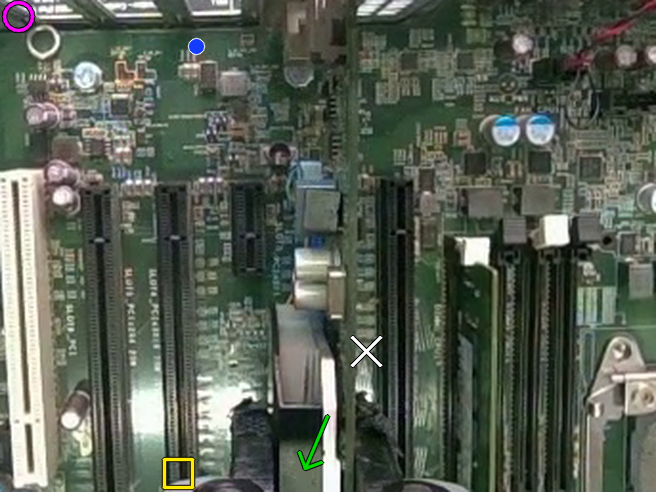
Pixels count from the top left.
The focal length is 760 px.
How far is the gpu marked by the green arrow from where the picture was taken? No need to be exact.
~13 centimeters
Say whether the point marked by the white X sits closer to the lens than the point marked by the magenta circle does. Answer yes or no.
no
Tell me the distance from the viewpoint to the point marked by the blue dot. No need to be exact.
~20 centimeters
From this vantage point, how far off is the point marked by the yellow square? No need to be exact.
~22 centimeters
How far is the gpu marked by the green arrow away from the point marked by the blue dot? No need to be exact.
~12 centimeters
